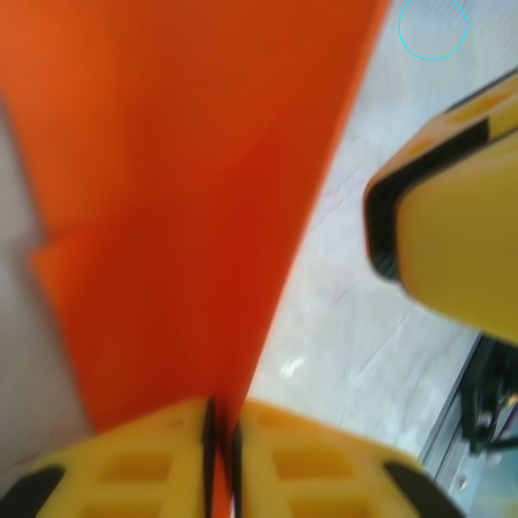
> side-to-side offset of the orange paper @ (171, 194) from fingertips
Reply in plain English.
The lateral shift required before the jaws line up with the orange paper @ (171, 194) is 11 millimetres to the left.
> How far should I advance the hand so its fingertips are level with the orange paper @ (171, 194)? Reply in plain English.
In the pointing direction, the distance still to close between the jaws and the orange paper @ (171, 194) is 21 millimetres.
